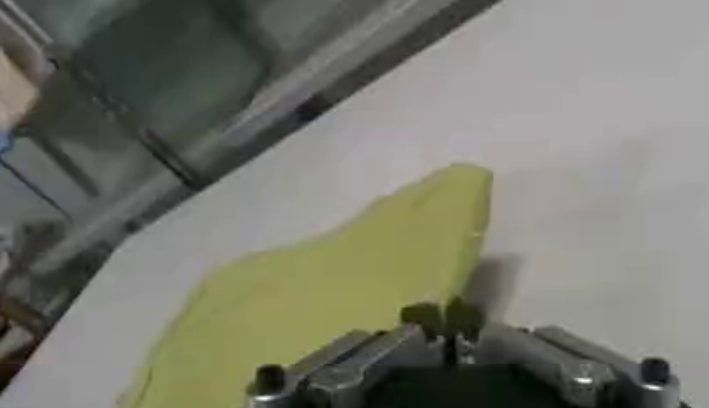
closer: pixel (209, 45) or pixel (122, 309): pixel (122, 309)
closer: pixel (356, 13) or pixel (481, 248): pixel (481, 248)
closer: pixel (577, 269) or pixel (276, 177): pixel (577, 269)
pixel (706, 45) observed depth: 24 cm
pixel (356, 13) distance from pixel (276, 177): 78 cm
